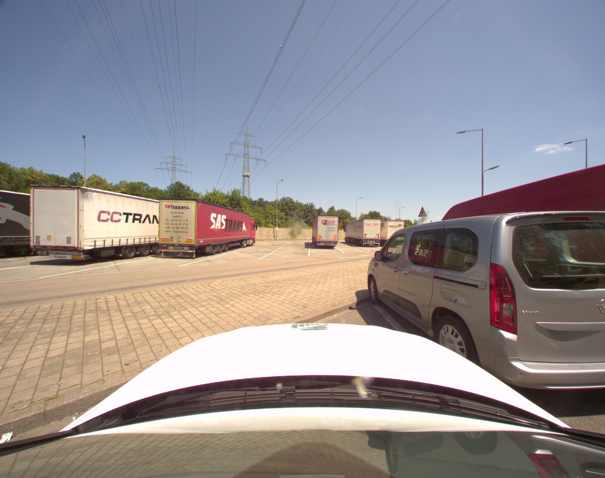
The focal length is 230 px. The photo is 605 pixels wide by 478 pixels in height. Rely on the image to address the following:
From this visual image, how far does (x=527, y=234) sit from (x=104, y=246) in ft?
56.6

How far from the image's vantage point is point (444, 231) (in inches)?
109

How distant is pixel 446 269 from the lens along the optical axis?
8.66 ft

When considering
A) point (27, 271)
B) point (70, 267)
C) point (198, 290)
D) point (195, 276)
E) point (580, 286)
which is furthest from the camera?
point (70, 267)

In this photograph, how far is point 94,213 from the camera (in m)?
12.1

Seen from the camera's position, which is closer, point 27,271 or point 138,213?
point 27,271

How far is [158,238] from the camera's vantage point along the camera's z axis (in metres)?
17.3

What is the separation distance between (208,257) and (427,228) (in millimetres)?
15815

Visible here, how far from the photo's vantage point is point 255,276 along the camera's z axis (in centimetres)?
794

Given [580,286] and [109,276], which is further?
[109,276]

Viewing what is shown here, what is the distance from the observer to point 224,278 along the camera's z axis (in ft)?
27.3

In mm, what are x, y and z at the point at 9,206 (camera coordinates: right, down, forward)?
(-17702, -1856, 13489)

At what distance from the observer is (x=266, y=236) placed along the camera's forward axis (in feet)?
155

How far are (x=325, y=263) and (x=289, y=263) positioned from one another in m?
2.13

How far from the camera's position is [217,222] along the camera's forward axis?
1842 centimetres

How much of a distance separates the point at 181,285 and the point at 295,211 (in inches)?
2068

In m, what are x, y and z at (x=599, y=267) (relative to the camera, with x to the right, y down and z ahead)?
(2.86, 0.29, 2.21)

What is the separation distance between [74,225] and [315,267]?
40.4 feet

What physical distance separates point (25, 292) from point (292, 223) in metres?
49.6

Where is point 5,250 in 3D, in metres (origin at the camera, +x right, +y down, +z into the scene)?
(-18.52, 0.79, 13.93)

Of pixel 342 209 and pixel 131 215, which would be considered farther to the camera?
pixel 342 209

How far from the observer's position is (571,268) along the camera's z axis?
201 cm

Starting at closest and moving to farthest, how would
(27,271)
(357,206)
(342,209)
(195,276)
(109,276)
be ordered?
(195,276) < (109,276) < (27,271) < (357,206) < (342,209)
